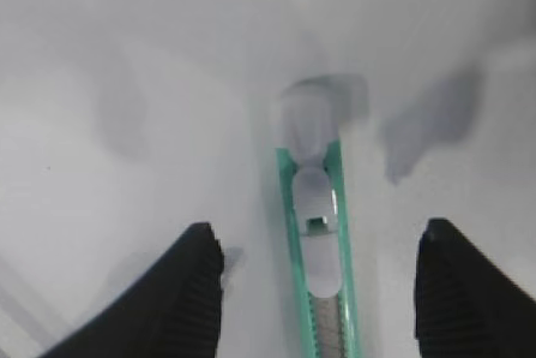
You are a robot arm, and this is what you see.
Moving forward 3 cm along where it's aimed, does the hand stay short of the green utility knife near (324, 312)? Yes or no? No.
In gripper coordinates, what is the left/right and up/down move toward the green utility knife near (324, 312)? 0.2 cm to the right / 3.4 cm down.
